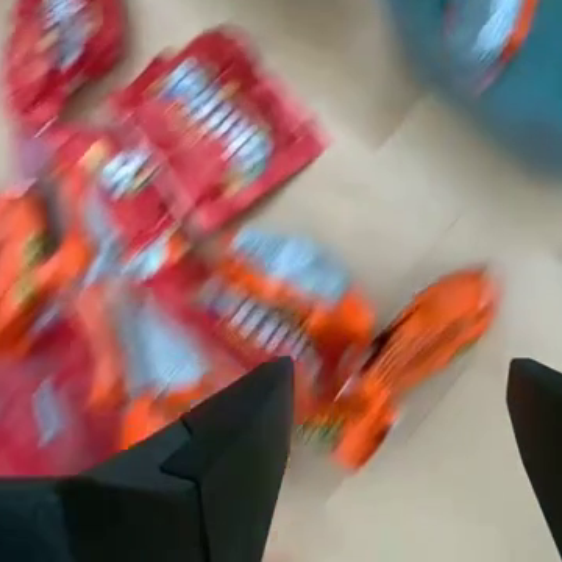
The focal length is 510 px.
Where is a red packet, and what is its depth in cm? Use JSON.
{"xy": [233, 102], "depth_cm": 22.4}
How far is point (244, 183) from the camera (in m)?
0.222
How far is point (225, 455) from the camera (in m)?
0.064
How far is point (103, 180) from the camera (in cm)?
21.7
